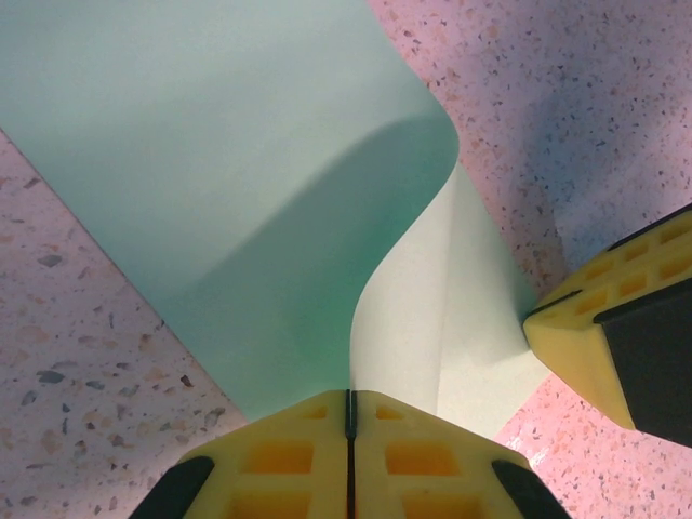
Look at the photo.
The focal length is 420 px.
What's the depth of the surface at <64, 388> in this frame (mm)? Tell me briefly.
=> Along the camera's viewing axis, the surface at <64, 388> is 96mm out.
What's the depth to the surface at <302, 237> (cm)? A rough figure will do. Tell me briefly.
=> Looking through the camera, the surface at <302, 237> is about 12cm away.
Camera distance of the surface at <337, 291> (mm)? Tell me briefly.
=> In camera coordinates, the surface at <337, 291> has a depth of 122mm.
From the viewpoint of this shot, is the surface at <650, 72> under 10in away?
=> yes
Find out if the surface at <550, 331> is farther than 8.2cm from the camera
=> yes
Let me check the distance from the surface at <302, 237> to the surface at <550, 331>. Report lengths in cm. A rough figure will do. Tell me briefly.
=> The distance separating the surface at <302, 237> and the surface at <550, 331> is roughly 8cm.
